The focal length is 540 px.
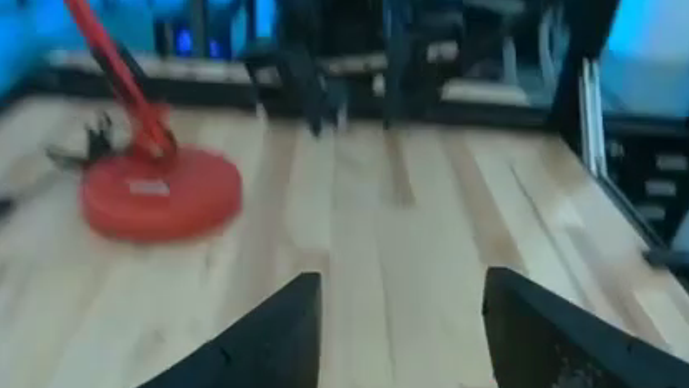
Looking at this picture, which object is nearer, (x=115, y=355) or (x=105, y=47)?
(x=115, y=355)

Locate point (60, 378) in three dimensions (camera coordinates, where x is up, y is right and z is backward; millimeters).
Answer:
(-118, -180, -345)

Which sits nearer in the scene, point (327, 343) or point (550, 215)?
point (327, 343)

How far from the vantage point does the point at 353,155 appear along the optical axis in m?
0.66

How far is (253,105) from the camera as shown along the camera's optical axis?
74.5cm

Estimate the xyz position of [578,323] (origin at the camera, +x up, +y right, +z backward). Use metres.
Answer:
(-0.019, 0.035, -0.079)

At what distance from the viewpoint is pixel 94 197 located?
0.49m

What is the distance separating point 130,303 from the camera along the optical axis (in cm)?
40.8

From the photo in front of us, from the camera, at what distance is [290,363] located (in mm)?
75

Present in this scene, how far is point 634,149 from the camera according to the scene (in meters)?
0.77

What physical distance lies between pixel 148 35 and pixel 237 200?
2.58 m

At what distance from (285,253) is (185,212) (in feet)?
0.31

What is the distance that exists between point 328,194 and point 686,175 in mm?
566

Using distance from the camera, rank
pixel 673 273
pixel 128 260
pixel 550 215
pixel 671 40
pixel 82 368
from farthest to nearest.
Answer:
pixel 671 40 > pixel 550 215 > pixel 673 273 > pixel 128 260 > pixel 82 368

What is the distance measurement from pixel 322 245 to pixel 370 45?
180mm

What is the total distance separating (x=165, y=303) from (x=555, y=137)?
22.87 inches

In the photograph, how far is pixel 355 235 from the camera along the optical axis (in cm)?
50.9

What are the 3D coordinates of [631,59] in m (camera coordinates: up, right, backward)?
(1.032, 2.204, -4.047)

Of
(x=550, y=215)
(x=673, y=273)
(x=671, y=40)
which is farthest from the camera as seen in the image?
(x=671, y=40)

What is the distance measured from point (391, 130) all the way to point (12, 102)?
1.631 ft

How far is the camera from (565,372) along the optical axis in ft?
0.24

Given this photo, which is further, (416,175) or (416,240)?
(416,175)

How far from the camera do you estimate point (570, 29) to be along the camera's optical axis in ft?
2.32
